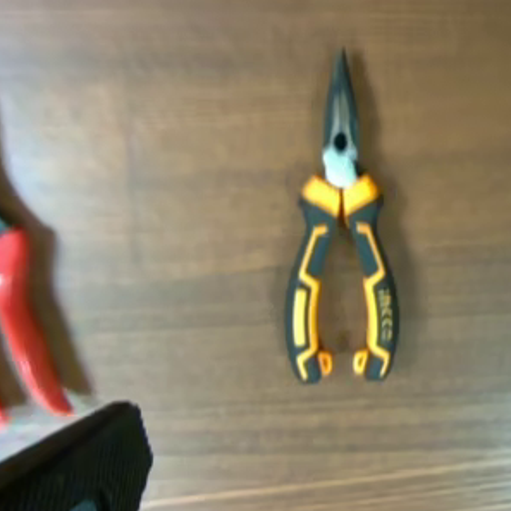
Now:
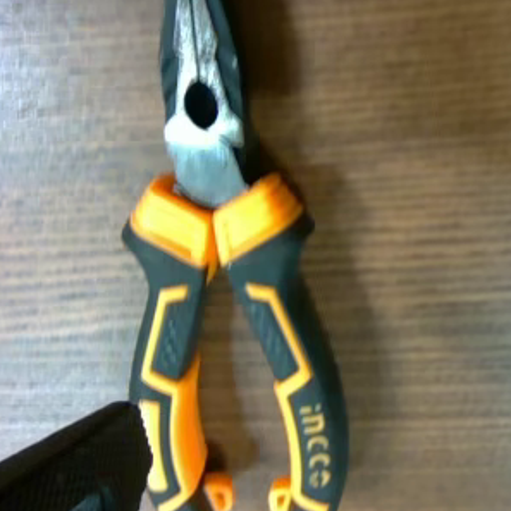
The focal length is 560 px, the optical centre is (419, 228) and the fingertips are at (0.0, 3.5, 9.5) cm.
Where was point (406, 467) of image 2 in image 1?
[428, 350]
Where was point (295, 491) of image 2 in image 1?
[372, 344]
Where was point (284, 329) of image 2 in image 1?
[372, 248]
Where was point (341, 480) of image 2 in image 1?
[396, 341]
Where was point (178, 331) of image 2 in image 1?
[319, 251]
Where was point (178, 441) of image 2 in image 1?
[312, 316]
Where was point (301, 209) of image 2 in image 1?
[380, 192]
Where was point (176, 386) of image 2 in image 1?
[315, 281]
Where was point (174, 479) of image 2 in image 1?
[308, 339]
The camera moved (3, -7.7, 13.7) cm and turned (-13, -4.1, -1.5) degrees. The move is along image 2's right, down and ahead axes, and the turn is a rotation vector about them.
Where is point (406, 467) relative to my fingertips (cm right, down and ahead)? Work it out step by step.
Same point in image 1: (428, 350)
Lens distortion: small
Corrected for the turn = (428, 350) rotated by (13, 4.1, 1.5) degrees = (466, 222)
Disparity in y = 222 - 467 = -245 px
Pixels from centre = 222 - 228 = -6 px
Depth = (focal length * move down - pixels from centre * move ahead) / disparity = (560 * (-7.7) - (-6) * 13.7) / (-245) = (-4312 - (-82.2)) / (-245) = -4229.8 / (-245) = 17.3 cm
Right of the camera = (x - centre x) * depth / focal length = (406 - 419) * 17.3 / 560 = -0.4 cm
Down from the camera = (y - centre y) * depth / focal length = (467 - 228) * 17.3 / 560 = 7.4 cm
Offset = (right, down, depth) - fingertips = (-0.4, 7.4, 17.3) - (0.0, 3.5, 9.5) = (-0.4, 3.9, 7.8) cm
Is that point where the fingertips would close? no
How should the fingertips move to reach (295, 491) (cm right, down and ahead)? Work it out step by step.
Same point in image 1: (372, 344)
Lens distortion: small
Corrected for the turn = (372, 344) rotated by (13, 4.1, 1.5) degrees = (412, 214)
Disparity in y = 214 - 491 = -277 px
Pixels from centre = 214 - 228 = -14 px
Depth = (focal length * move down - pixels from centre * move ahead) / disparity = (560 * (-7.7) - (-14) * 13.7) / (-277) = (-4312 - (-191.8)) / (-277) = -4120.2 / (-277) = 14.9 cm
Right of the camera = (x - centre x) * depth / focal length = (295 - 419) * 14.9 / 560 = -3.3 cm
Down from the camera = (y - centre y) * depth / focal length = (491 - 228) * 14.9 / 560 = 7.0 cm
Offset = (right, down, depth) - fingertips = (-3.3, 7.0, 14.9) - (0.0, 3.5, 9.5) = (-3.3, 3.5, 5.4) cm
Is that point where the fingertips would close? no
